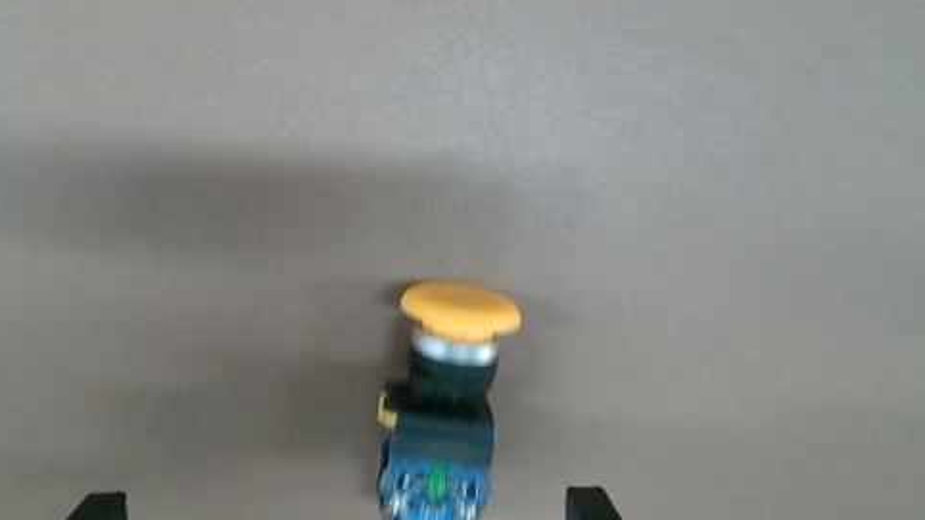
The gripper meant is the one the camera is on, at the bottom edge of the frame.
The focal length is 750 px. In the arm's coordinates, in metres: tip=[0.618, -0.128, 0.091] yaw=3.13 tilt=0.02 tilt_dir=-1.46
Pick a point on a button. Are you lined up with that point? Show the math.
Button: at (446, 411)
Where the gripper would land: (363, 376)
Error right in the picture ≈ 0.027 m
Error up in the picture ≈ -0.006 m
Picture right, in the arm's axes = (cos(yaw), sin(yaw)) = (cos(3.13), sin(3.13)) = (-1.000, 0.012)
Picture up, in the arm's axes = (-sin(yaw), cos(yaw)) = (-0.012, -1.000)
Move = error right * picture right + error up * picture up = 0.027 * (-1.000, 0.012) + (-0.006) * (-0.012, -1.000) = (-0.027, 0.006) m
New position = tip + move = (0.618, -0.128) + (-0.027, 0.006) = (0.591, -0.122) m
Length of the move = sqrt((-0.027)^2 + 0.006^2) = 0.028 m
Lined up (within 0.02 m)? 0.028 >= 0.02, so no
